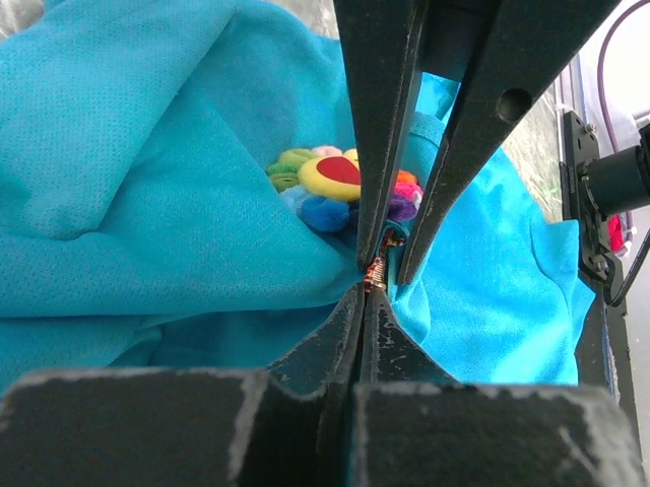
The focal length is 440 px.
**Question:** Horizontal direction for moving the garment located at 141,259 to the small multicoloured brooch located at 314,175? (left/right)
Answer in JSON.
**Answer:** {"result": "right"}

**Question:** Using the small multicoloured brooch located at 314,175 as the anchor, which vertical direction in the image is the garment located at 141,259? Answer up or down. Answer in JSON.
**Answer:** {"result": "down"}

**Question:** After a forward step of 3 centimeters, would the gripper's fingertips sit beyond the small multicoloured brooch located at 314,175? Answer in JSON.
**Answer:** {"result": false}

